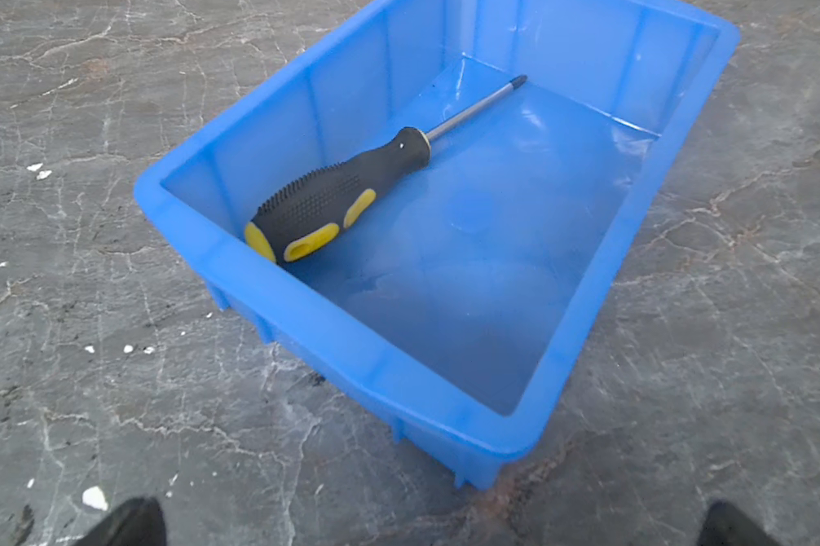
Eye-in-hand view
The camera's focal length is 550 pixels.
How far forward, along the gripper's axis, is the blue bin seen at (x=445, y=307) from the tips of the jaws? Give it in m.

0.106

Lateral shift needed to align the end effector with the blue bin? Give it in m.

right 0.005

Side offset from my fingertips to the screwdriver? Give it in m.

left 0.040

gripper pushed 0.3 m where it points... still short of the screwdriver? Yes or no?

No

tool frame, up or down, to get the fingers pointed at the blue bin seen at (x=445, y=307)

down

